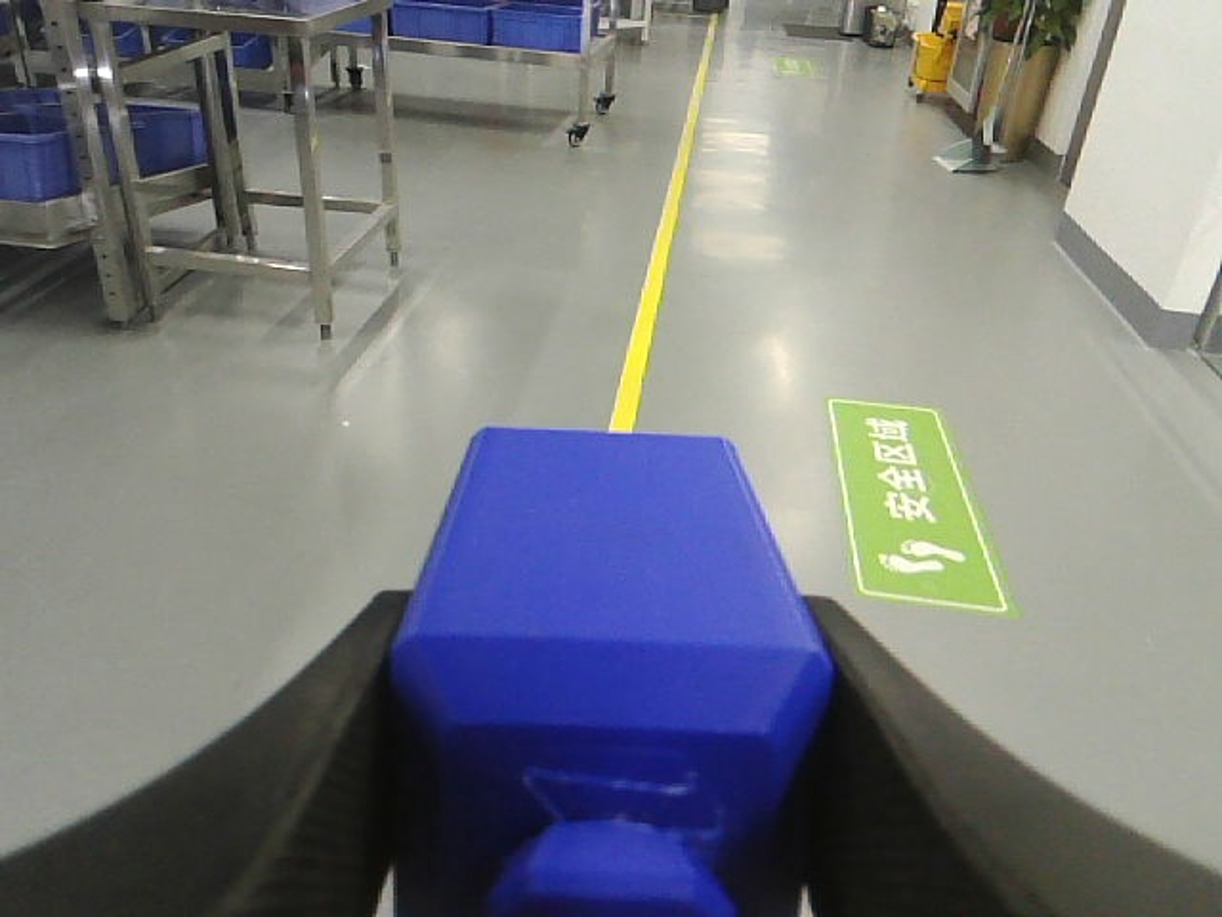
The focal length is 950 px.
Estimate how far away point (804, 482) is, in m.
2.027
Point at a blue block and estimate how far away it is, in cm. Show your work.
Pixel: (613, 658)
Endpoints: (392, 672), (816, 632)
Span in the image = sqrt((816 - 392)^2 + (672 - 632)^2) = 426 px
Actual span: about 4.5 cm
Depth = focal length * actual span / span in the image = 950 * 4.5 / 426 = 10.0 cm
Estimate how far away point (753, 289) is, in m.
2.969
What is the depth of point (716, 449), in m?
0.162
